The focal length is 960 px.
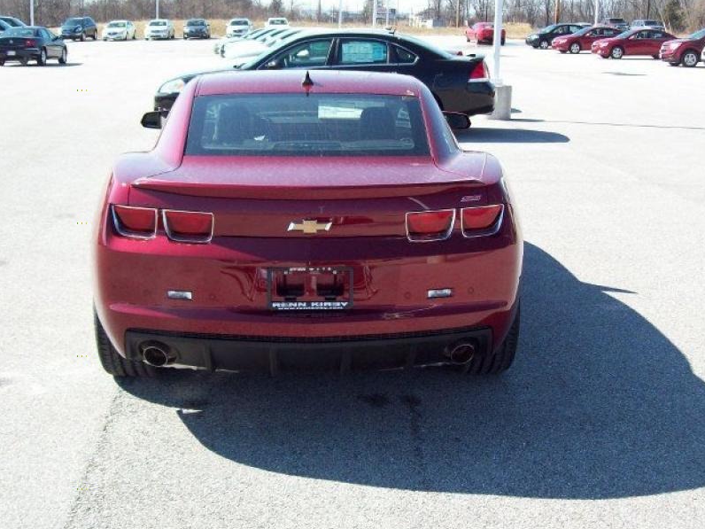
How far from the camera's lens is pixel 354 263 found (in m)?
3.88

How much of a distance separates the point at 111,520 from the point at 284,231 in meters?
1.27

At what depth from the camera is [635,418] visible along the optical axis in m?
4.35

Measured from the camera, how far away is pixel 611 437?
163 inches

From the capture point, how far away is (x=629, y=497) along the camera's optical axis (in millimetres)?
3608

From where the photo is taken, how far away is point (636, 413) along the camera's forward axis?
441 cm

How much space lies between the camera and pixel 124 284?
400 centimetres

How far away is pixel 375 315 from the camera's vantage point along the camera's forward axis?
12.9 ft

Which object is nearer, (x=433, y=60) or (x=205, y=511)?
(x=205, y=511)

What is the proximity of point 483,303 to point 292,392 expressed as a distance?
43.9 inches

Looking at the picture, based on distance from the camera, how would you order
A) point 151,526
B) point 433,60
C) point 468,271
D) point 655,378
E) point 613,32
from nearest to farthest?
1. point 151,526
2. point 468,271
3. point 655,378
4. point 433,60
5. point 613,32

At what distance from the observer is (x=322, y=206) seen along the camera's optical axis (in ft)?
12.8

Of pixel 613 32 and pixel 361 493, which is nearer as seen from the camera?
pixel 361 493

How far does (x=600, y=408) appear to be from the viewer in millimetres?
4465

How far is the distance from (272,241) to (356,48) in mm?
10937

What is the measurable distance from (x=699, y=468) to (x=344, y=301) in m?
1.57

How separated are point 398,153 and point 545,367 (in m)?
1.40

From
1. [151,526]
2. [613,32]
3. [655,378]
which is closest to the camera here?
[151,526]

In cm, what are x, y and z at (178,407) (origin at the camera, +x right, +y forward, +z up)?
(-81, 447, -66)

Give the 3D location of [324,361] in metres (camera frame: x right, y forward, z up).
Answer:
(-0.12, 3.97, -0.40)

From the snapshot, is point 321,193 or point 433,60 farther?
point 433,60

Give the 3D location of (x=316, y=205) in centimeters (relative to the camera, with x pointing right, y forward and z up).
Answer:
(-15, 389, 24)

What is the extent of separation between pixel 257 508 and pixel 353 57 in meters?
11.5
